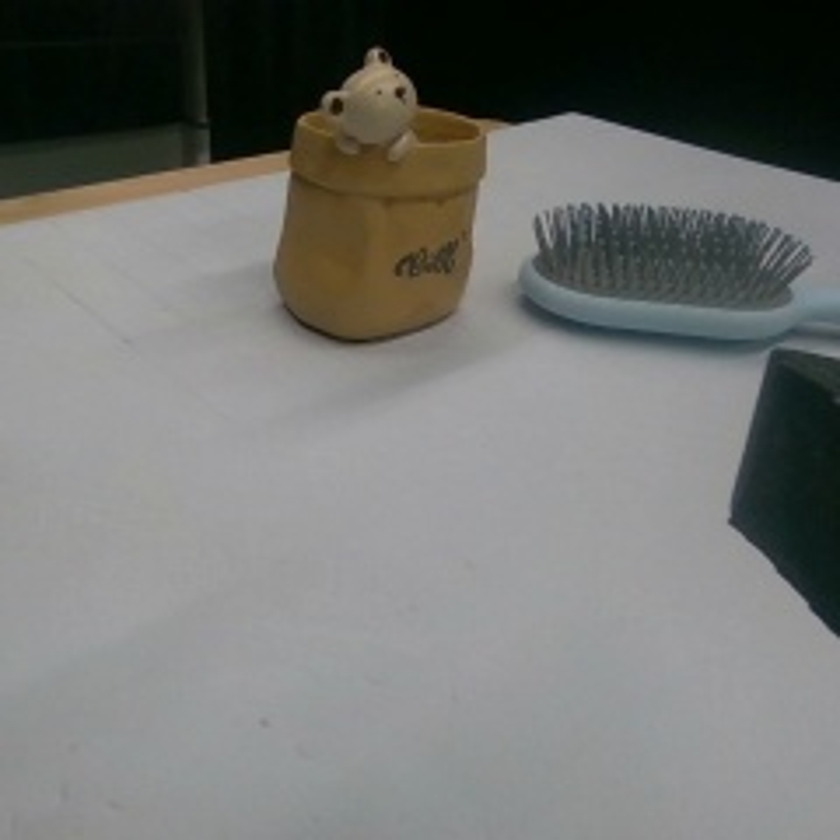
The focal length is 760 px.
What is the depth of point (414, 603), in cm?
19.3
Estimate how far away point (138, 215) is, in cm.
42.2
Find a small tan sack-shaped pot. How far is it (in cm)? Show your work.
Position in the image: (379, 215)
Endpoints: (289, 209), (469, 235)
Size in pixels = sqrt((469 - 289)^2 + (235 - 209)^2) = 182 px
Actual size: about 7.3 cm
Depth = focal length * actual size / size in pixels = 760 * 7.3 / 182 = 30.5 cm
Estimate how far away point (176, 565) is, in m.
0.20
